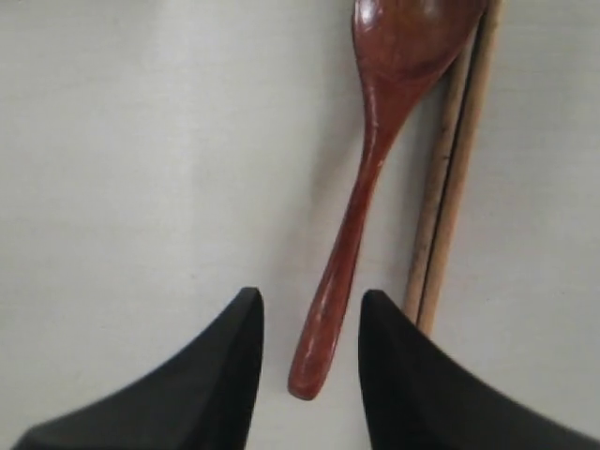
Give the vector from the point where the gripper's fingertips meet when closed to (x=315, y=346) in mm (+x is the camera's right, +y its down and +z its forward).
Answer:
(5, 19, 55)

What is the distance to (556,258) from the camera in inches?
6.95

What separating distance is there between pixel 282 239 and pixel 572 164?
108 millimetres

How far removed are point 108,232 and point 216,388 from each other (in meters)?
0.125

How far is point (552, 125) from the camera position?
16.3 cm

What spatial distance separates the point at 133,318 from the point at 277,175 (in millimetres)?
84

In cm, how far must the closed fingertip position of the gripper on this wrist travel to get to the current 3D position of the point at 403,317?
2.9

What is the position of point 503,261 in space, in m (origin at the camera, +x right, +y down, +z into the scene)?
(0.078, 0.021, 0.177)

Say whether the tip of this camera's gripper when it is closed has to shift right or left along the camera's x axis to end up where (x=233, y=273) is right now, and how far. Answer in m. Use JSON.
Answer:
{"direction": "left", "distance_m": 0.027}

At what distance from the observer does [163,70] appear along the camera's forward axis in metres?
0.162

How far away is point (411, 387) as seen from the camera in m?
0.074

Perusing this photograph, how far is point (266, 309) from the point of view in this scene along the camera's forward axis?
0.613 ft

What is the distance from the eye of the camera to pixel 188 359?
0.082m

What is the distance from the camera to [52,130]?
168 millimetres

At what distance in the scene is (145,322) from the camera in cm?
19.0

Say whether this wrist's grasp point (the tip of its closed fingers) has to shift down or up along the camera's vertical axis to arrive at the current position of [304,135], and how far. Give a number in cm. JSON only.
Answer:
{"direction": "up", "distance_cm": 6.0}

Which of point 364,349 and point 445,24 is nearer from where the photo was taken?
point 364,349

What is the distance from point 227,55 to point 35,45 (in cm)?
6.6

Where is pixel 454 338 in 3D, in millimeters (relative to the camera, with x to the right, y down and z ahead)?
(62, 53, 187)

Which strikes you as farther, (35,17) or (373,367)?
(35,17)

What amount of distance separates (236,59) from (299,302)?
0.312ft

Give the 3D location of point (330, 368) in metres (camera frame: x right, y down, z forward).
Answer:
(0.013, 0.067, 0.193)

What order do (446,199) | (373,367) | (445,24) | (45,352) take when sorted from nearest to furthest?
(373,367), (445,24), (446,199), (45,352)

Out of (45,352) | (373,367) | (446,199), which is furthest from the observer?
(45,352)

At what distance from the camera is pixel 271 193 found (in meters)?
0.173

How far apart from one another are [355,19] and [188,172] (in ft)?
0.259
